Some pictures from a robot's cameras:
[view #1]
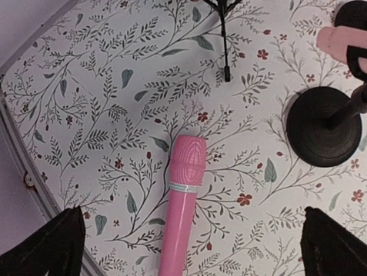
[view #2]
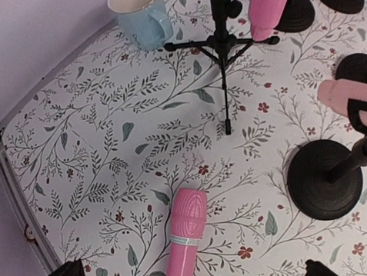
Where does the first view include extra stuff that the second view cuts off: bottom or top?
bottom
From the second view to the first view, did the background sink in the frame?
no
